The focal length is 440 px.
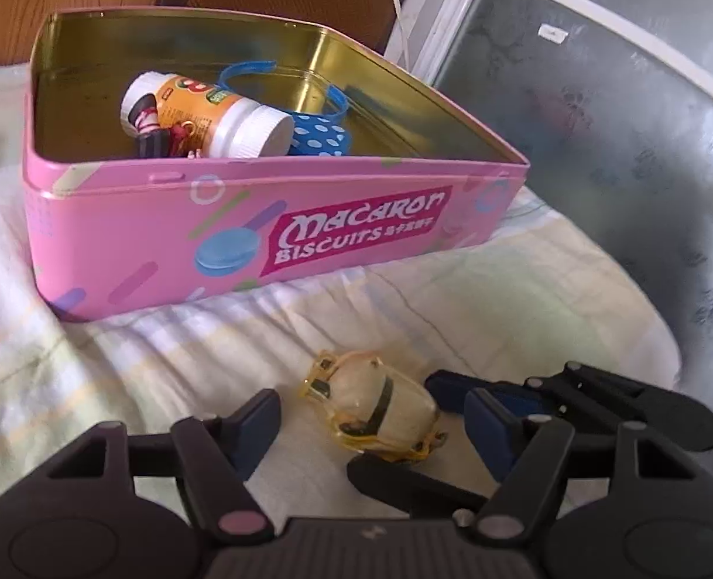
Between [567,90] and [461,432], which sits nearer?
[461,432]

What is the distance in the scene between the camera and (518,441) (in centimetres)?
9.8

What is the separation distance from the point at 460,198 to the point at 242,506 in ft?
0.723

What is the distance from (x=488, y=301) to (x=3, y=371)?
249 mm

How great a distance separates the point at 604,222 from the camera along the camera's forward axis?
1.599ft

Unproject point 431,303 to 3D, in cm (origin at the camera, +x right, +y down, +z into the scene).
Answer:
(4.0, 0.7, 23.3)

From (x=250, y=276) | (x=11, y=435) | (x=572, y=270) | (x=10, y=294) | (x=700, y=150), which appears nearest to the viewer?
(x=11, y=435)

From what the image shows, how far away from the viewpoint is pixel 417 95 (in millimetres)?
356

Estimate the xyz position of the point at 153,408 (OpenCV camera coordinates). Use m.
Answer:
(-0.071, 0.041, 0.137)

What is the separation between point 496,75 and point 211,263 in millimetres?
527

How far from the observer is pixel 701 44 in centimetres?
32.4

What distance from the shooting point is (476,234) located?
298mm

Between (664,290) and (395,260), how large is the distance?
0.403 m

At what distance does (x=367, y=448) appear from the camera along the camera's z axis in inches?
5.86

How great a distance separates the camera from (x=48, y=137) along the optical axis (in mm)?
226

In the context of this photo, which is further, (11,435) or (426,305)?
(426,305)

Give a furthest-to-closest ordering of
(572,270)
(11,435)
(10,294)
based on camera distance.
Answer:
1. (572,270)
2. (10,294)
3. (11,435)

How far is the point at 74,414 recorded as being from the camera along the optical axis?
12.1 centimetres

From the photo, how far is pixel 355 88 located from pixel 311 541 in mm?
433

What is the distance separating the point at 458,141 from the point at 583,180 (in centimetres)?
26.2

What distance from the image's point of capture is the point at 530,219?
374 millimetres

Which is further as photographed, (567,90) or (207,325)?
(567,90)

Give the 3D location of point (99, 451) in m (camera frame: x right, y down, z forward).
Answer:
(-0.056, 0.034, 0.078)
